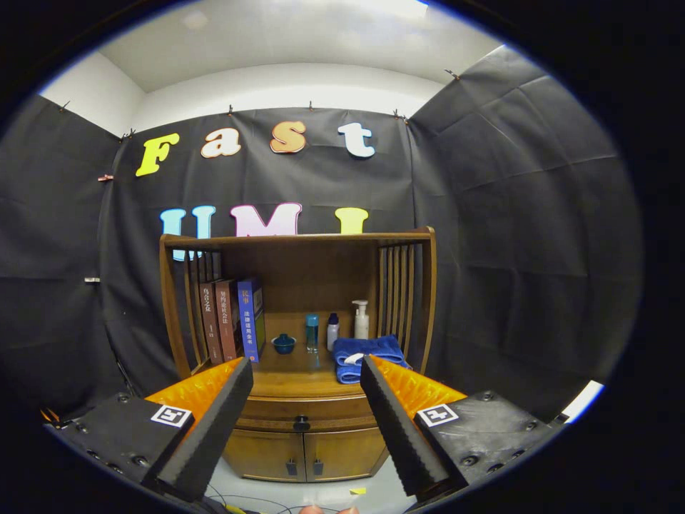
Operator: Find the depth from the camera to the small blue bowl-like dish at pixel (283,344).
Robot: Roughly 61.7 centimetres from the viewpoint.
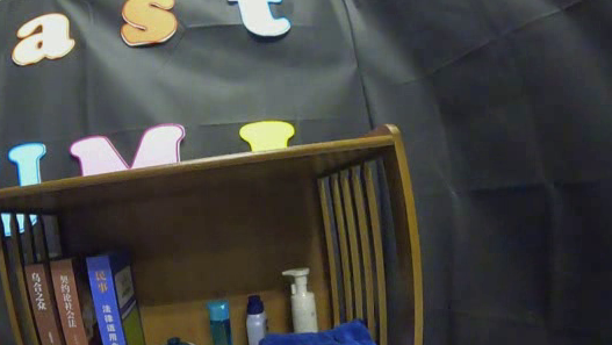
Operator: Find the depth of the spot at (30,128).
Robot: Roughly 97.5 centimetres from the viewpoint.
